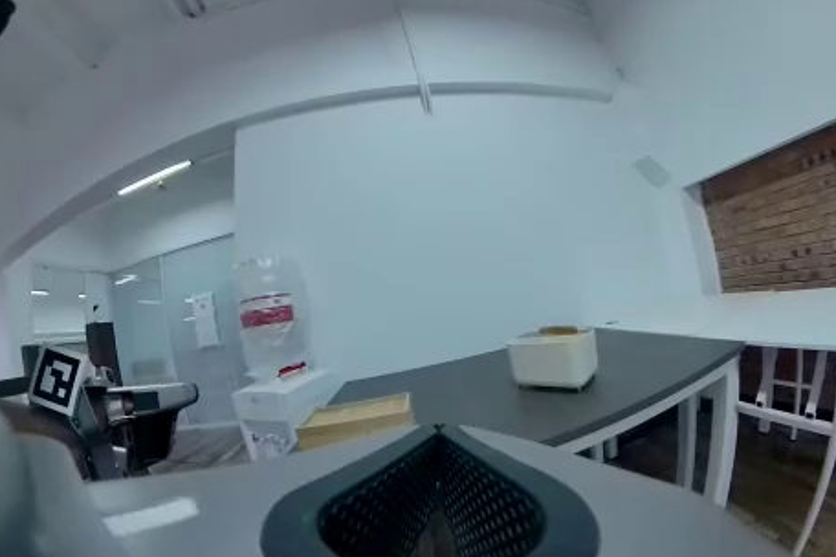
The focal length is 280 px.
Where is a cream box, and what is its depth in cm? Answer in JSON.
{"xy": [554, 360], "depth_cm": 59.7}
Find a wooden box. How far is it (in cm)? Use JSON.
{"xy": [352, 416], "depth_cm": 48.7}
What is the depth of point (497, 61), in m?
1.18
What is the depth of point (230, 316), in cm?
273.4
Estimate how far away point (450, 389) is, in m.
0.79
